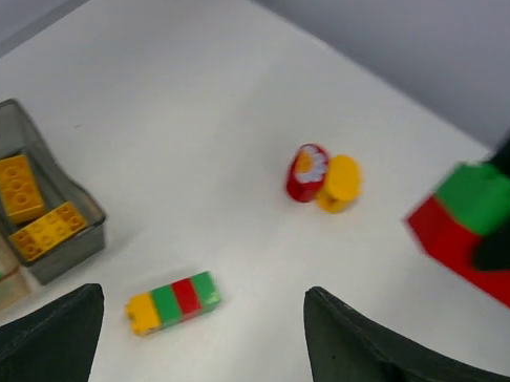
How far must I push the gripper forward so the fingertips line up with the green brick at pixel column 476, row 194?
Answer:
4.3 centimetres from the fingertips.
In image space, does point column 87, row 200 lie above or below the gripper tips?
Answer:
Point column 87, row 200 appears above the gripper tips in the picture.
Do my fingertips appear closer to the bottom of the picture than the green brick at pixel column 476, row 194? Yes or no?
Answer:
Yes.
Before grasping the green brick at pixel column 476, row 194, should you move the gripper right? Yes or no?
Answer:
yes
